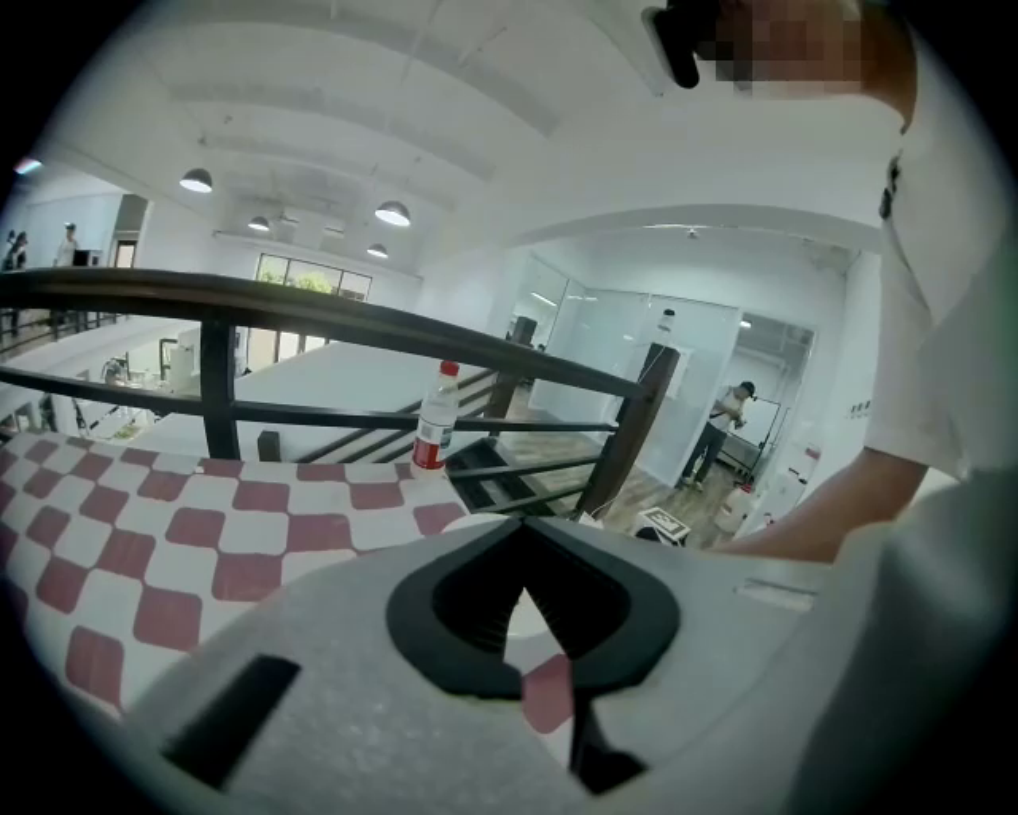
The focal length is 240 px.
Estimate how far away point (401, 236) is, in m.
4.464
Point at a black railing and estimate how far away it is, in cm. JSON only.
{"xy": [317, 317], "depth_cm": 33.9}
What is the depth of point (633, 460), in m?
1.489
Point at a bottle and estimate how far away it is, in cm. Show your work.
Location: (433, 419)
Opposite edges: (426, 470), (449, 360)
Size in the image = √((449 - 426)² + (470 - 360)²) = 112 px
Actual size ≈ 20.8 cm
Depth = focal length · actual size / size in the image = 240 · 20.8 / 112 = 44.6 cm
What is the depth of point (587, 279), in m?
4.109
